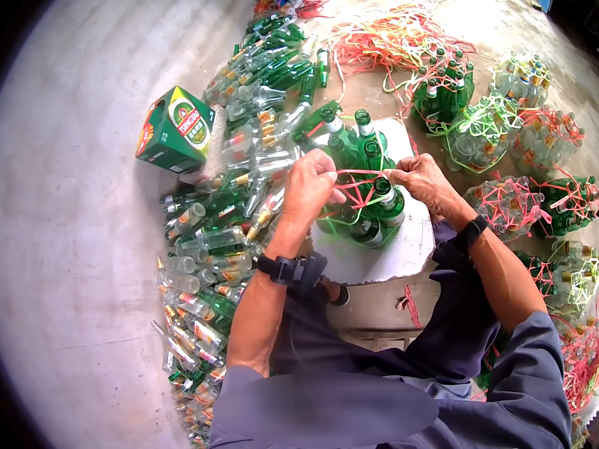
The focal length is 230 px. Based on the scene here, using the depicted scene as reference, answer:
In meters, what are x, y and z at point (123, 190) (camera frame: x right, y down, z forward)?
(-0.778, -0.146, 0.786)

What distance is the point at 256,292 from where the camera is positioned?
11.88 inches

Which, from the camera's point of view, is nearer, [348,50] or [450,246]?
[450,246]

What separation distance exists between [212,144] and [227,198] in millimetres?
295

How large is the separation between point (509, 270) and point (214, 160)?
112.1 centimetres

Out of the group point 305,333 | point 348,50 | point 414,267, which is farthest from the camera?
point 348,50

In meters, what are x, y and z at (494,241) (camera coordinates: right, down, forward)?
(0.264, 0.024, 0.231)

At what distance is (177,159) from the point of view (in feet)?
2.872

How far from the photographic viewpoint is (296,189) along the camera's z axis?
0.305 meters

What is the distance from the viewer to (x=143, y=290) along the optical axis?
87.9 cm

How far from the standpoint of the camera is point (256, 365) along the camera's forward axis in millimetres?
289

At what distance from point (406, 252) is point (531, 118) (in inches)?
25.77

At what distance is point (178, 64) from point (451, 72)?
1.271 meters

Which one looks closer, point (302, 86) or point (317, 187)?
point (317, 187)

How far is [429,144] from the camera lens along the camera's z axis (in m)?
0.727

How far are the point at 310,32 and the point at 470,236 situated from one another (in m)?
1.493

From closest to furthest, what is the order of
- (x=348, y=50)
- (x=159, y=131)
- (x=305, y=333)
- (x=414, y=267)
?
(x=305, y=333) → (x=414, y=267) → (x=159, y=131) → (x=348, y=50)

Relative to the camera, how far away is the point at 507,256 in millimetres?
214

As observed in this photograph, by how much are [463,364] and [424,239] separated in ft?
1.087

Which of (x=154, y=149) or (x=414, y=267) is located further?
(x=154, y=149)

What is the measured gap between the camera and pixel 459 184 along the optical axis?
0.701m

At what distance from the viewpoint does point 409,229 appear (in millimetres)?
545

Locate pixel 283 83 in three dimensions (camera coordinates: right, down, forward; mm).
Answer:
(-96, -692, 987)
